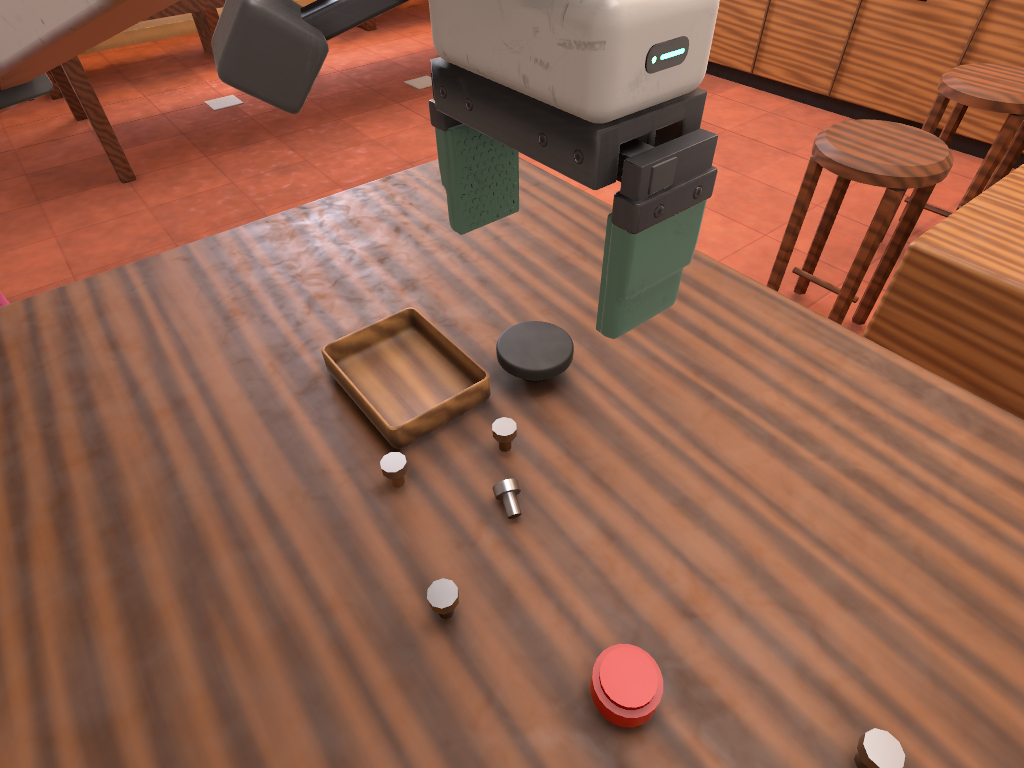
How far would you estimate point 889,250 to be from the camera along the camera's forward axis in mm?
1797

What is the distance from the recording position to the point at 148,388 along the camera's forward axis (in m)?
0.708

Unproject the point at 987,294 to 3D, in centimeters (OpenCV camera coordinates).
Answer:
(96.5, -18.2, 120.8)

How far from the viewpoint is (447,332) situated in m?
0.773

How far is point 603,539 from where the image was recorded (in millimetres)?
555

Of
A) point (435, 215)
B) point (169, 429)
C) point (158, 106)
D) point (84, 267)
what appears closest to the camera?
point (169, 429)

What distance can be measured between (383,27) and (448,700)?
210.66 inches

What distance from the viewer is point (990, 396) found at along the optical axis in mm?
1291

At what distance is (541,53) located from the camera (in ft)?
0.606

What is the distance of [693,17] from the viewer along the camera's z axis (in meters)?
0.179

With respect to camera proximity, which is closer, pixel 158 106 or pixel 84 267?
pixel 84 267

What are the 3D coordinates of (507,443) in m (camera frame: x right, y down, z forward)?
(-0.005, 0.062, 0.622)

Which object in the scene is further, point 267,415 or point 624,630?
point 267,415

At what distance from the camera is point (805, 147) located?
118.98 inches

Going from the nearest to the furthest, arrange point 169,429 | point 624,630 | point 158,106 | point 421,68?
1. point 624,630
2. point 169,429
3. point 158,106
4. point 421,68

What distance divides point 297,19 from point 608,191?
272.0cm

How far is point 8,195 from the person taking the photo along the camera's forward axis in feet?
9.145

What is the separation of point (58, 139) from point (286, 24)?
4.107 metres

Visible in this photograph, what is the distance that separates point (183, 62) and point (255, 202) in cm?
234.7

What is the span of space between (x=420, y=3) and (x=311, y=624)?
597.9 centimetres

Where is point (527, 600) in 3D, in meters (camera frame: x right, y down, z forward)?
(0.013, 0.187, 0.514)

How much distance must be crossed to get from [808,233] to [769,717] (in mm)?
2399

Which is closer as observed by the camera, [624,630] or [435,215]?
[624,630]
